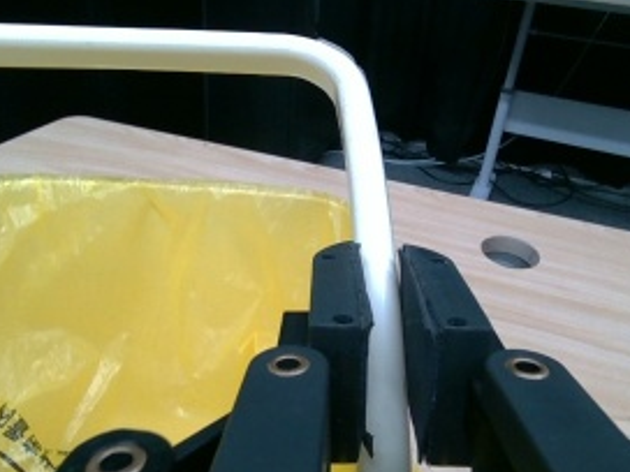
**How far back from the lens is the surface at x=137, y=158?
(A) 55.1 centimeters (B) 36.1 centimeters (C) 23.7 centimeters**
(A) 55.1 centimeters

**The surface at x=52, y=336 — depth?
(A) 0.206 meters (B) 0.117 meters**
(A) 0.206 meters

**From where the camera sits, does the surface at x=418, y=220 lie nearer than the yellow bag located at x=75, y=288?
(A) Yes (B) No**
(B) No

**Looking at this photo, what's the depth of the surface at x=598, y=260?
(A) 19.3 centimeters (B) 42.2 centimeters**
(B) 42.2 centimeters

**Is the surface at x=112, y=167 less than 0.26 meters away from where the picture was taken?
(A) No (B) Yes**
(A) No

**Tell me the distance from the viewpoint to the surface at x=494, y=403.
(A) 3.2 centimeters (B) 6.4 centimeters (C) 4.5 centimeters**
(B) 6.4 centimeters

